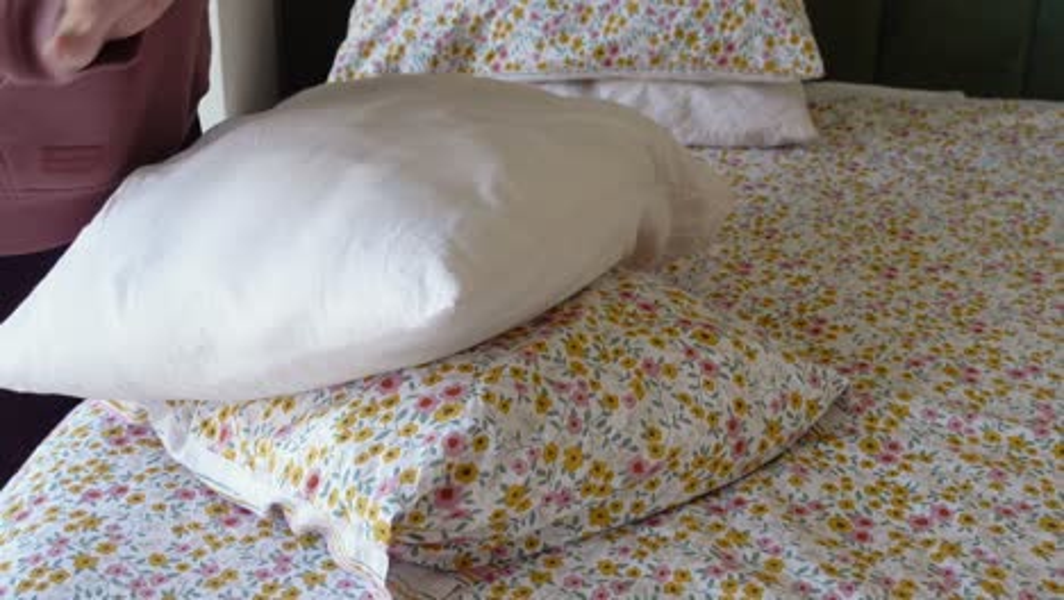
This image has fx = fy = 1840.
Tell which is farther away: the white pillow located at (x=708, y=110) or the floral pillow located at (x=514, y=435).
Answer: white pillow
